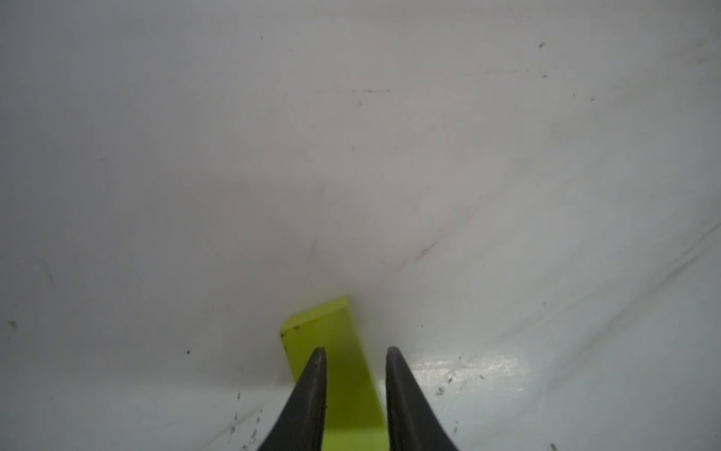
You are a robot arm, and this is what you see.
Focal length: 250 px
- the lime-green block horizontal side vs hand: left
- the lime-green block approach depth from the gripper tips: 0.013 m
